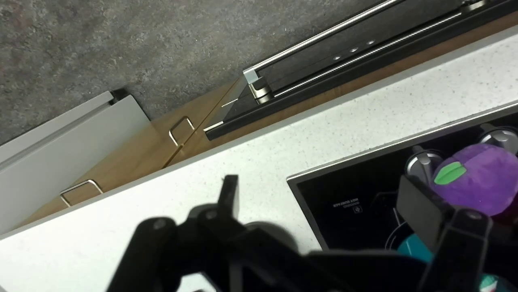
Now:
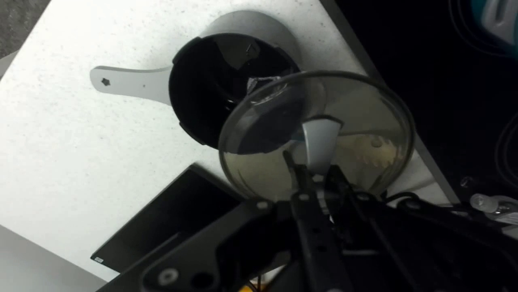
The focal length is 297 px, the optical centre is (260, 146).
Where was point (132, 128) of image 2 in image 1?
hidden
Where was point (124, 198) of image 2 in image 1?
out of view
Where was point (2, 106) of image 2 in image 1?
[70, 222]
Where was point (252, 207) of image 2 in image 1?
on the gripper
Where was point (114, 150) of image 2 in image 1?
hidden
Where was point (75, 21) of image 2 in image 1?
[154, 196]
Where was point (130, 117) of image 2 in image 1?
hidden
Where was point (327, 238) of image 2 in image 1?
on the gripper
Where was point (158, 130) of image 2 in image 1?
hidden
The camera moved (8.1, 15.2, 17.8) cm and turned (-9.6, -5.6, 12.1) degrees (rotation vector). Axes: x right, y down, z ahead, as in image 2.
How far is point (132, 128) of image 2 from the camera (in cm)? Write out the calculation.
Same point in image 1: hidden, so can't triangulate
Depth by eye ≈ 37.8 cm
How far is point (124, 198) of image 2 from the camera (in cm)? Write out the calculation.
Same point in image 1: out of view, so can't triangulate
Depth by eye ≈ 47.3 cm
